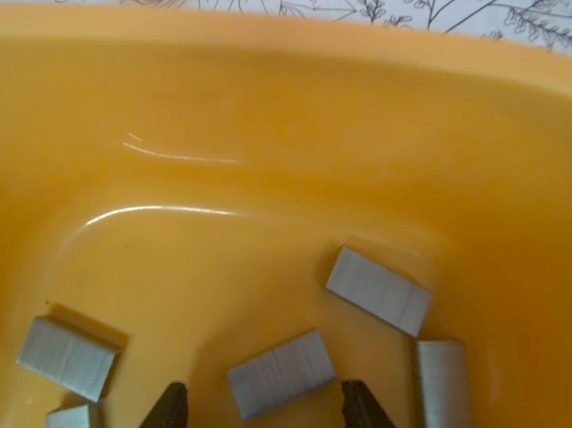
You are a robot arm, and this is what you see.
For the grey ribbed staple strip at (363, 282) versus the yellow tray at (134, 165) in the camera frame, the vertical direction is down.
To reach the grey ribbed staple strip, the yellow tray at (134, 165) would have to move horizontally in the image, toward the right.
